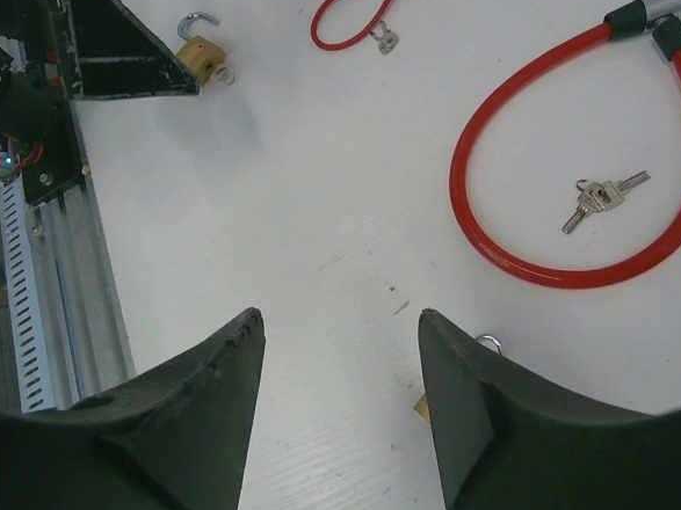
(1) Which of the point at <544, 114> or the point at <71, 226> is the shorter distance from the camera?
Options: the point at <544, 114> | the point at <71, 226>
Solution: the point at <544, 114>
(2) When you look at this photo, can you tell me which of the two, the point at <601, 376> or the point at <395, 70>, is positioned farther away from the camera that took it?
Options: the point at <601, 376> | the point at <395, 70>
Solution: the point at <395, 70>
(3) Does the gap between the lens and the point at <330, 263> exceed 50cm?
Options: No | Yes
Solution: No
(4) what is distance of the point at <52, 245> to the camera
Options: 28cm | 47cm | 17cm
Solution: 47cm
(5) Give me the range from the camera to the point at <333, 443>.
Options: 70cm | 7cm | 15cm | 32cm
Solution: 32cm
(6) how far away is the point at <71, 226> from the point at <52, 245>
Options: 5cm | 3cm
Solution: 3cm
